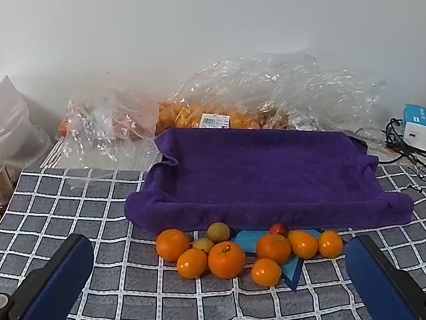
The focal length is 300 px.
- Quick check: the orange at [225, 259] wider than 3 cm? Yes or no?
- Yes.
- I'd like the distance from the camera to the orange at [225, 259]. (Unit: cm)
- 30.5 cm.
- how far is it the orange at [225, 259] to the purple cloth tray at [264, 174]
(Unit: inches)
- 7.9 in.
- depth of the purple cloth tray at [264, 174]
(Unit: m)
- 0.479 m.
